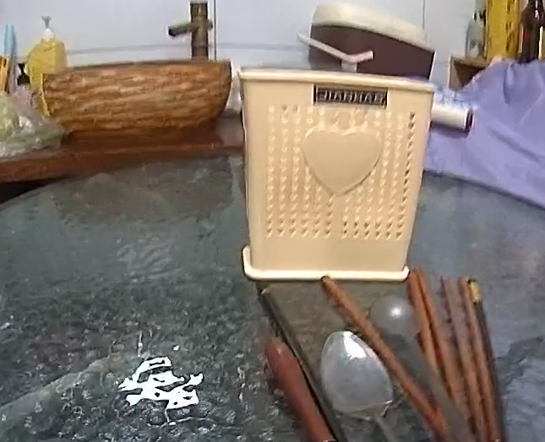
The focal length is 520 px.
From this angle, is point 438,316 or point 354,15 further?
point 354,15

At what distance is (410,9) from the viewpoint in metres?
1.362

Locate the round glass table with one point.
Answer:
[44, 340]

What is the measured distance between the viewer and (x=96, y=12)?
117.4 centimetres

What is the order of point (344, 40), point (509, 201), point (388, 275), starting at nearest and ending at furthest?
point (388, 275), point (509, 201), point (344, 40)

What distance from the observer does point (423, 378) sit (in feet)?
0.888

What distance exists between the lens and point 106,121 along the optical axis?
88.4 centimetres

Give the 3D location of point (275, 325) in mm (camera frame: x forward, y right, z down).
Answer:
(335, 3, 68)

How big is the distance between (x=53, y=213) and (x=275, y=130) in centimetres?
31.1

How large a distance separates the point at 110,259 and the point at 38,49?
0.906 m

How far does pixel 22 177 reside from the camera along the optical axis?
827mm

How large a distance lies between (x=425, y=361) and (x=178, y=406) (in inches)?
5.65

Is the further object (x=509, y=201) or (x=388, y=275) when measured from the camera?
(x=509, y=201)

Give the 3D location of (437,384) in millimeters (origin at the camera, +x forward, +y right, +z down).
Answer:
(264, 93, 85)

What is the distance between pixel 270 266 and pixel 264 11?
105.9 cm

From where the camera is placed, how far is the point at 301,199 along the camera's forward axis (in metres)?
0.379

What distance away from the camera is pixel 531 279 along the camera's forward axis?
0.435 meters

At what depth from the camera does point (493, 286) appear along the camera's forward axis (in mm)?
411
